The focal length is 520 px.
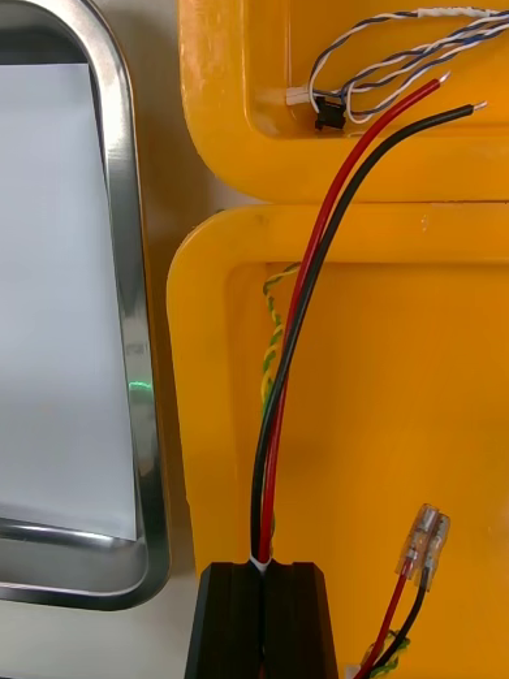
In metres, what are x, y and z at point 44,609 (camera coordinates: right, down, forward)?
(-0.118, 0.153, 0.293)

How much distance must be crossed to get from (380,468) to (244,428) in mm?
87

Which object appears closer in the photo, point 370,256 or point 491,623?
point 370,256

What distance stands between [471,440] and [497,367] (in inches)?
1.35

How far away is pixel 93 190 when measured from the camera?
0.199 metres

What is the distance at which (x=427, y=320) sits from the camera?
0.656 feet

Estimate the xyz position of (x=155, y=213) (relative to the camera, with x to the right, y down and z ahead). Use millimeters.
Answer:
(-39, -50, 204)

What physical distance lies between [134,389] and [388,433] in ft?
0.352

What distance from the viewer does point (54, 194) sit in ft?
0.663

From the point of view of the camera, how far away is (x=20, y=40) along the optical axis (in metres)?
0.176

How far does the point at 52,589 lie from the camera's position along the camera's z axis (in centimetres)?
24.2

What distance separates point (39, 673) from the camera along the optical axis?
314mm

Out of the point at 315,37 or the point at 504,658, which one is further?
the point at 504,658

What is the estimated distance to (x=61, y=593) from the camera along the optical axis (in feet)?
0.792

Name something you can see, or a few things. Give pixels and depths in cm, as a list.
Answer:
- metal tray (133, 303): 18.4 cm

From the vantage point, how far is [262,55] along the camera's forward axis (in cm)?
13.5

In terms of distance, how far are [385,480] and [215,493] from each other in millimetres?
96
